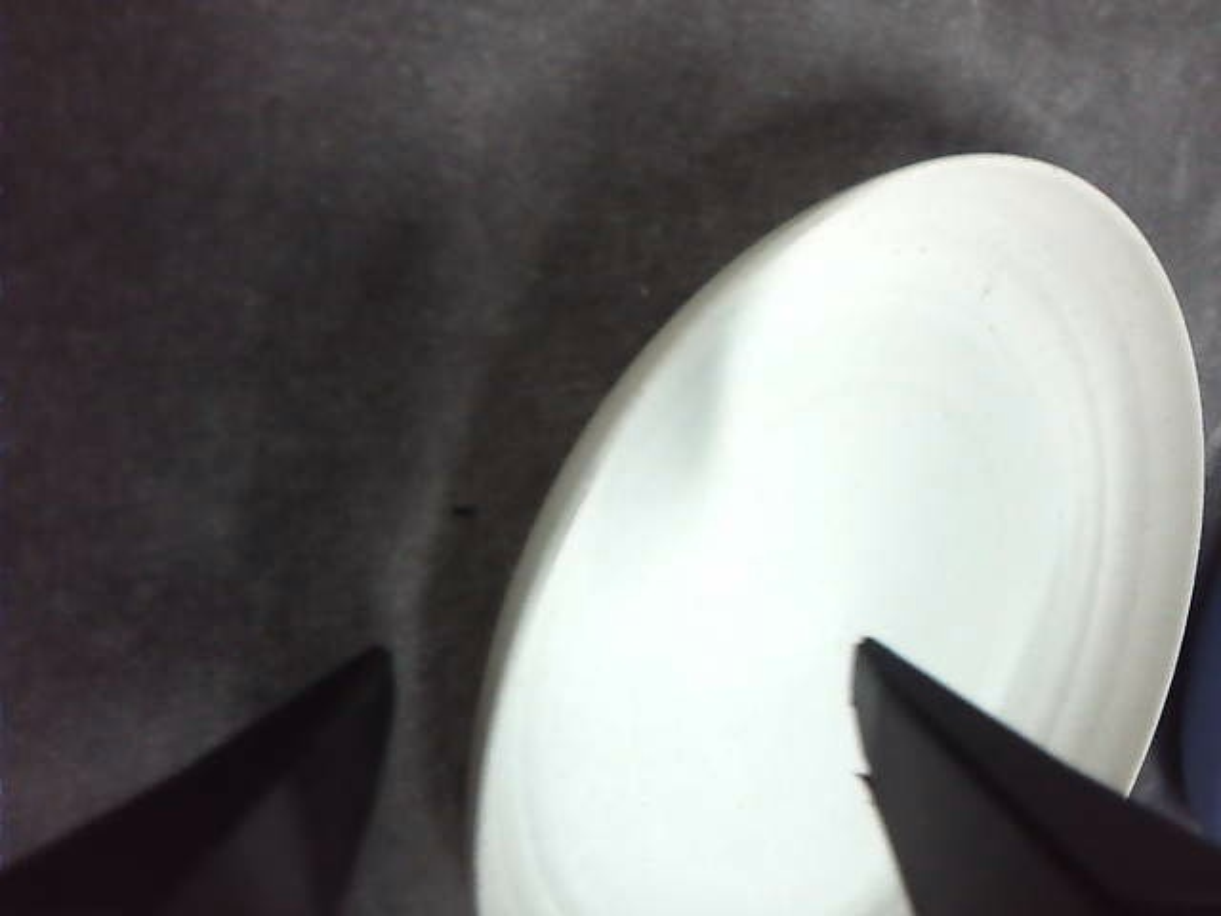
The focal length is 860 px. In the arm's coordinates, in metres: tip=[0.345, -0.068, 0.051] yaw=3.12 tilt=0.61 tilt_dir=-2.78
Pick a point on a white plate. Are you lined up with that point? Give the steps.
White plate: pixel (912, 430)
Spot straight below the gripper: (560, 625)
Error right in the picture ~ 0.087 m
Error up in the picture ~ 0.026 m
Picture right, in the arm's axes = (cos(yaw), sin(yaw)) = (cos(3.12), sin(3.12)) = (-1.000, 0.022)
Picture up, in the arm's axes = (-sin(yaw), cos(yaw)) = (-0.022, -1.000)
Move = error right * picture right + error up * picture up = 0.087 * (-1.000, 0.022) + 0.026 * (-0.022, -1.000) = (-0.088, -0.024) m
New position = tip + move = (0.345, -0.068) + (-0.088, -0.024) = (0.257, -0.092) m
Length of the move = sqrt((-0.088)**2 + (-0.024)**2) = 0.091 m
Lined up (within 0.02 m)? 0.091 >= 0.02, so no
